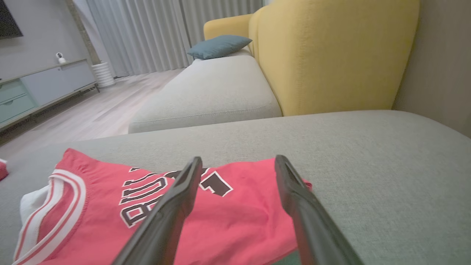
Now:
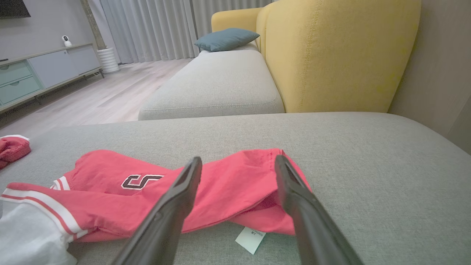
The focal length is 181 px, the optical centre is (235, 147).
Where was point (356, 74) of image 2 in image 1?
[355, 70]
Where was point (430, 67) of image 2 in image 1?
[435, 58]
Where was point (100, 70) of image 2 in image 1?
[95, 84]
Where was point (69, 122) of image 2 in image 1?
[64, 139]
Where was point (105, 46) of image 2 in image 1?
[100, 61]
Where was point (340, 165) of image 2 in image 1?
[349, 173]
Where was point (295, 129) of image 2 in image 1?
[294, 134]
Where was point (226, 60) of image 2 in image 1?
[219, 67]
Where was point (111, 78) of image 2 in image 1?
[106, 92]
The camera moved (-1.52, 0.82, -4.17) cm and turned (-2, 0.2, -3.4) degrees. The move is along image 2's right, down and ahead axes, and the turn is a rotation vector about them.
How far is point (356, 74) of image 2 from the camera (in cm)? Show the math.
Match in image 1: (355, 70)
Lens distortion: small
Corrected for the turn = (355, 70) rotated by (2, -0.2, 3.4) degrees = (360, 70)
Disparity in x = 360 - 356 = 4 px, too small to triangulate
Estimated depth ~ 49.6 cm
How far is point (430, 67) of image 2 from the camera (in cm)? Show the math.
Match in image 1: (435, 58)
Lens distortion: too large to triangulate
Estimated depth ~ 42.7 cm
